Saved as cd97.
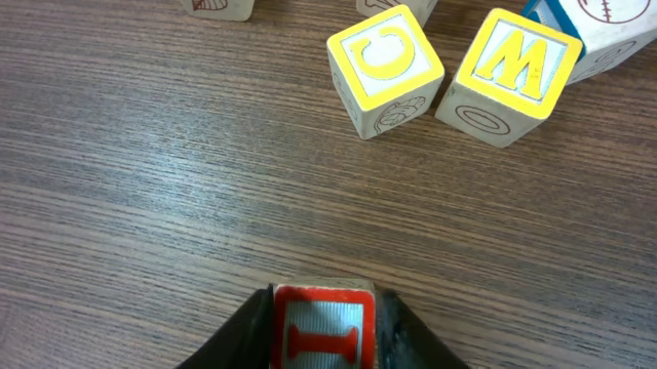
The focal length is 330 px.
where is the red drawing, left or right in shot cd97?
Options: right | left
right
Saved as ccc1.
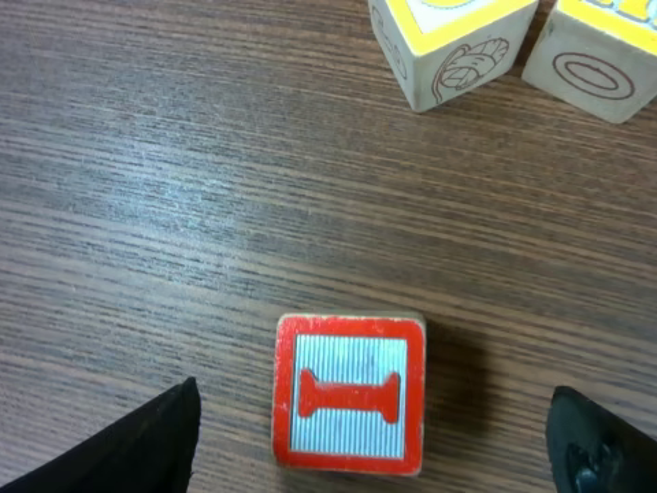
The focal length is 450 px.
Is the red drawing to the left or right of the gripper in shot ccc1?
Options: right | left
right
